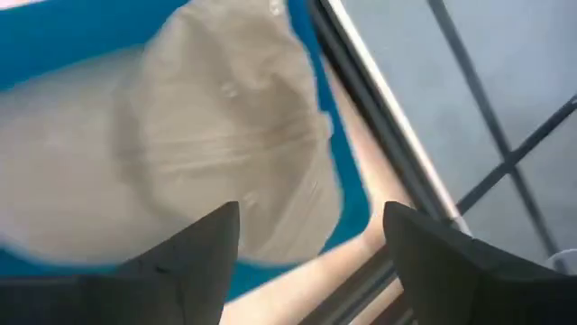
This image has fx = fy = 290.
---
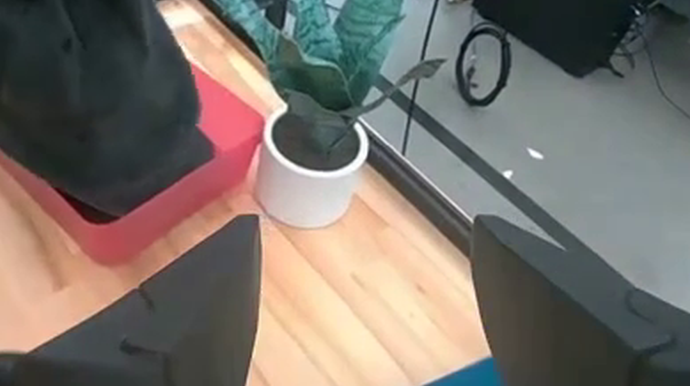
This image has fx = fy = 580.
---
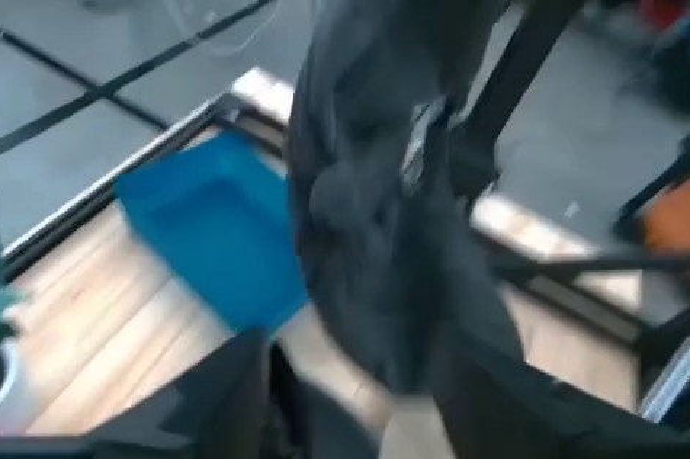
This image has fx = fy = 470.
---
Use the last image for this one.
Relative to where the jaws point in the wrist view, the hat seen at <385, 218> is 2.0 cm up.
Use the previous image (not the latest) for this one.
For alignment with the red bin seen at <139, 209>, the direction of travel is left.
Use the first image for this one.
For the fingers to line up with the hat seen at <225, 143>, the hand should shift 4.6 cm to the left.
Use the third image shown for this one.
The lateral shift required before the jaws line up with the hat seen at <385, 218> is 1.3 cm to the right.
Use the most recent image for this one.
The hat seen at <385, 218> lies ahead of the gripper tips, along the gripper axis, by 4.5 cm.
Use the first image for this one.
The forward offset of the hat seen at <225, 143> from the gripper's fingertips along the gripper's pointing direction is 7.1 cm.
